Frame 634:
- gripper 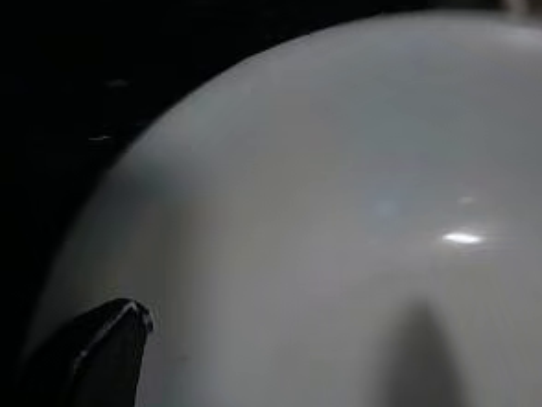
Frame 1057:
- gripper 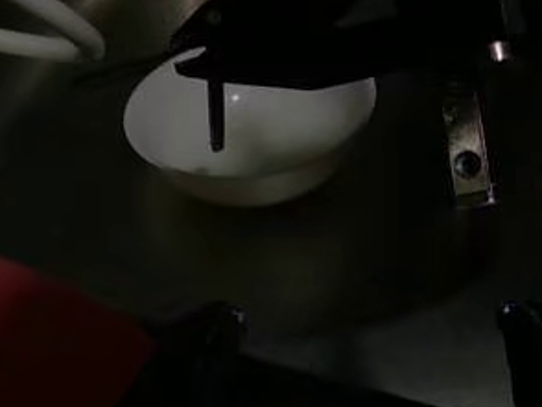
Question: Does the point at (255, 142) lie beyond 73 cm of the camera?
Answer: Nope

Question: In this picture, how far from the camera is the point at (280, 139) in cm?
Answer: 38.3

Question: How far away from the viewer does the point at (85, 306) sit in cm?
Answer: 14.2

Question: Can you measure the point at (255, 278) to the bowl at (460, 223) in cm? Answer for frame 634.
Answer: 5.1

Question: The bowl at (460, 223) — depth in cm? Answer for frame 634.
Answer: 16.9

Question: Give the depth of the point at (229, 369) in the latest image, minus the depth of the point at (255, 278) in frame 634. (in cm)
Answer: -5.0

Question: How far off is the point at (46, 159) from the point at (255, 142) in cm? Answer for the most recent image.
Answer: 11.8

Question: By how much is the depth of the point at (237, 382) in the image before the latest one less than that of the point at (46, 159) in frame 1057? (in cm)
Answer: 27.4

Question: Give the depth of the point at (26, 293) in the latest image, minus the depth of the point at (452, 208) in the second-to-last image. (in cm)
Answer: -2.5

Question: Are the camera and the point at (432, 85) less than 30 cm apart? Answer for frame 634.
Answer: Yep

